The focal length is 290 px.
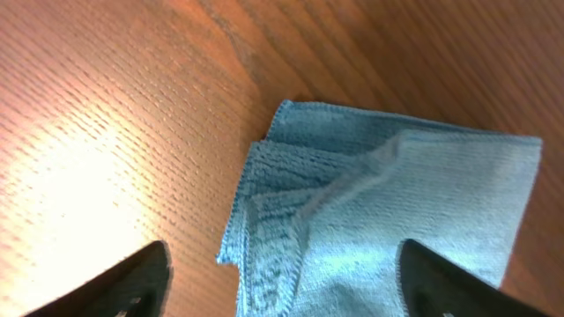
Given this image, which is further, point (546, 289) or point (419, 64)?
point (546, 289)

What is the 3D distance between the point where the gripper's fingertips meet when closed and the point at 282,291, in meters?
0.054

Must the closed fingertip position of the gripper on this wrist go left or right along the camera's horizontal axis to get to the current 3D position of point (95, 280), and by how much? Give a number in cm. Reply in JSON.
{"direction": "left", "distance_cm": 4.2}

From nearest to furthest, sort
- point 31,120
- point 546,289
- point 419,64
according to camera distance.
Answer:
point 31,120 → point 419,64 → point 546,289

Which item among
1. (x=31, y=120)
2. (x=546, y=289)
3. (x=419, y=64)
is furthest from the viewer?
(x=546, y=289)

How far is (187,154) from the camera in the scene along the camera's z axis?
14.8cm

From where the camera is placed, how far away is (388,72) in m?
0.157

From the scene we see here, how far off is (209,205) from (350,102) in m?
0.095

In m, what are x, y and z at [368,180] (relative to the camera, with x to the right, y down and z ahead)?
(0.044, 0.011, 0.142)

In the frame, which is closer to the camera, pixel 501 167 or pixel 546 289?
pixel 501 167

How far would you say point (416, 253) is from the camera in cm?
8.4

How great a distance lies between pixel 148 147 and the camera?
14.5cm

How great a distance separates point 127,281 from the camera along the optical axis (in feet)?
0.225

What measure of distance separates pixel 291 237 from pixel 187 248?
0.201 feet

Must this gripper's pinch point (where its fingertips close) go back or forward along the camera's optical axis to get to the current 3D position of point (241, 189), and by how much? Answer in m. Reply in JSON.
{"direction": "forward", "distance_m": 0.059}

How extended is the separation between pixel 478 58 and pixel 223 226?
175 millimetres

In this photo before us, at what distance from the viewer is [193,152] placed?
14.9cm

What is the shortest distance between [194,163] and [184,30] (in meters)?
0.066

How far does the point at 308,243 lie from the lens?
136 millimetres

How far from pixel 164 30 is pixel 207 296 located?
0.476 feet

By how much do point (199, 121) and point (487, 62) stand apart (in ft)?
0.551

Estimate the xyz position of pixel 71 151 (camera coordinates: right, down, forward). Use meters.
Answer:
(-0.102, -0.003, 0.139)

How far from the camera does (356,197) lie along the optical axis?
0.140 m

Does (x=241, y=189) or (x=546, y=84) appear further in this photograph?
(x=546, y=84)

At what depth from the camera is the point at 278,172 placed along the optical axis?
0.150 metres

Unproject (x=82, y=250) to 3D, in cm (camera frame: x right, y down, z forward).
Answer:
(-10.4, 4.9, 14.9)

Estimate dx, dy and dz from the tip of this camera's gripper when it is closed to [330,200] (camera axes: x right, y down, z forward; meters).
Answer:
(0.025, -0.014, 0.045)
